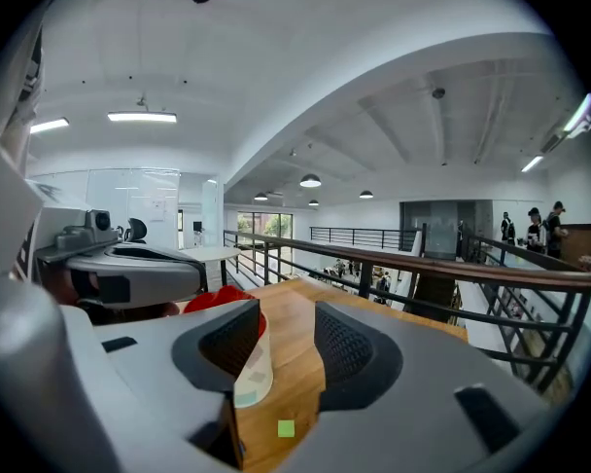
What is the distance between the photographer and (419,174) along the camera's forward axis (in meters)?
4.383

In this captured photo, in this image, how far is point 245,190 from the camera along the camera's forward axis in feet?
20.727

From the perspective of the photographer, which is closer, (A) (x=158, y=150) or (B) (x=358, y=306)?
(B) (x=358, y=306)

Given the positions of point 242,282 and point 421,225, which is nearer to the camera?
point 242,282

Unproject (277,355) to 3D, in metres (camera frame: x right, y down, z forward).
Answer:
(-0.052, 0.375, 0.391)

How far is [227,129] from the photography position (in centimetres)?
293.5

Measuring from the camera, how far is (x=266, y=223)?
24.839 ft

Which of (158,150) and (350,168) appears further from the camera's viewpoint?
(350,168)

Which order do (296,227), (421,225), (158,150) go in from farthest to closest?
1. (296,227)
2. (421,225)
3. (158,150)

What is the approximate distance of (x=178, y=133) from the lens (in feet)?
7.785

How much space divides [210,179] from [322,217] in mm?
5941

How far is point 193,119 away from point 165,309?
4037mm

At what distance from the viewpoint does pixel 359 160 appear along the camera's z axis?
468.7cm

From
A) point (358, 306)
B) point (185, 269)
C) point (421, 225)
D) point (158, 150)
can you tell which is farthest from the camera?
point (421, 225)

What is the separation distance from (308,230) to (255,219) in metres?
3.201

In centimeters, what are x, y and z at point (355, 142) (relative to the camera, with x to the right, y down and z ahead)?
(176.4, -269.7, 369.4)

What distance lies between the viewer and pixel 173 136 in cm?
233.2

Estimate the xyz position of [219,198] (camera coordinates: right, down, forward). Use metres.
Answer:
(-1.862, -0.939, 3.271)

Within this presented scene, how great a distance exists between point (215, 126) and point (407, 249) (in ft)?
25.205

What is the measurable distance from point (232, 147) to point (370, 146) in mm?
3890

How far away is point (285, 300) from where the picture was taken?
751 mm

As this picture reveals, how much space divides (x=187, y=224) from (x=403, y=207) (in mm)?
8983

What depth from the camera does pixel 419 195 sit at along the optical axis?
179.70 inches
